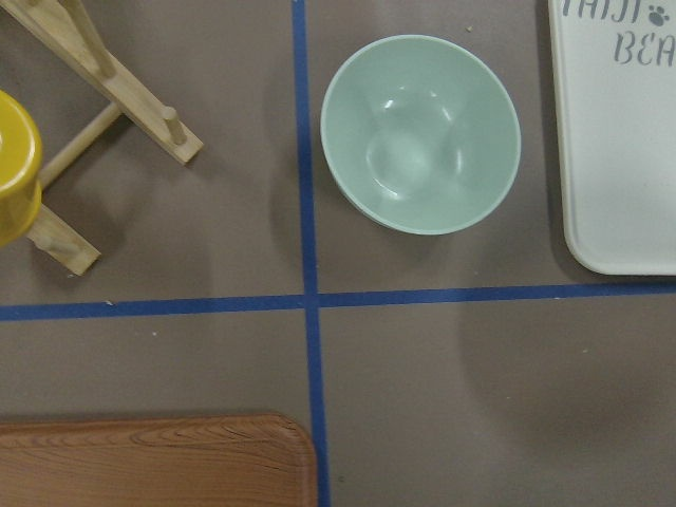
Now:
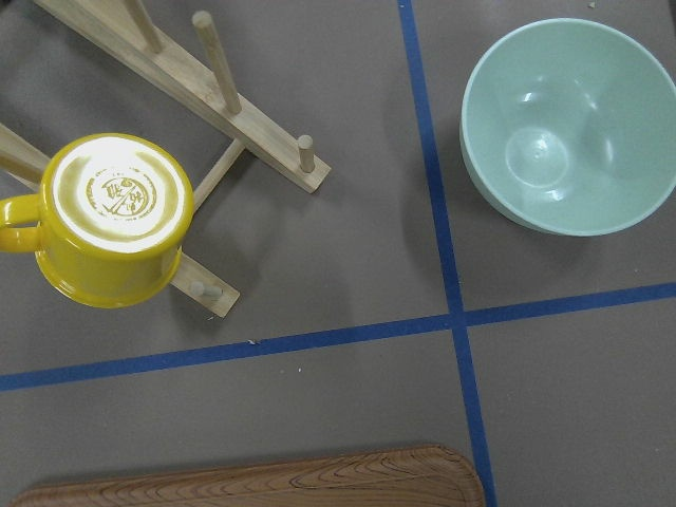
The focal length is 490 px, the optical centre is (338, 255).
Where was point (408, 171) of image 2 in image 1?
[282, 157]
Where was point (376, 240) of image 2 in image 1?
[243, 218]
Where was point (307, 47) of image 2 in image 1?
[199, 24]
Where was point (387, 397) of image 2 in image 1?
[235, 366]
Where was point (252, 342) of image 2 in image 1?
[110, 303]
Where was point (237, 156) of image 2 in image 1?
[113, 120]
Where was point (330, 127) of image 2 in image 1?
[211, 105]
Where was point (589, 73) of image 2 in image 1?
[449, 89]
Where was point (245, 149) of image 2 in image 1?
[122, 114]
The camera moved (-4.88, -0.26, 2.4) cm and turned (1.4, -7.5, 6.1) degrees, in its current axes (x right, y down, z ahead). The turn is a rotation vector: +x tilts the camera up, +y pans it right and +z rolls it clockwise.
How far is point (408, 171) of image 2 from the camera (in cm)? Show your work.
Match in image 1: (282, 157)
Lens distortion: small
With the camera's turn undone = (282, 157) rotated by (-1.4, 7.5, -6.1) degrees = (337, 173)
Parallax in x = 337 - 408 = -71 px
Pixels from centre = 337 - 338 = -1 px
Depth = (focal length * move right - pixels from centre * move ahead) / parallax = (490 * (-4.88) - (-1) * 2.4) / (-71) = (-2391.2 - (-2.4)) / (-71) = -2388.8 / (-71) = 33.6 cm
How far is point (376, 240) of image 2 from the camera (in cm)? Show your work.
Match in image 1: (243, 218)
Lens distortion: small
With the camera's turn undone = (243, 218) rotated by (-1.4, 7.5, -6.1) degrees = (306, 237)
Parallax in x = 306 - 376 = -70 px
Pixels from centre = 306 - 338 = -32 px
Depth = (focal length * move right - pixels from centre * move ahead) / parallax = (490 * (-4.88) - (-32) * 2.4) / (-70) = (-2391.2 - (-76.8)) / (-70) = -2314.4 / (-70) = 33.1 cm
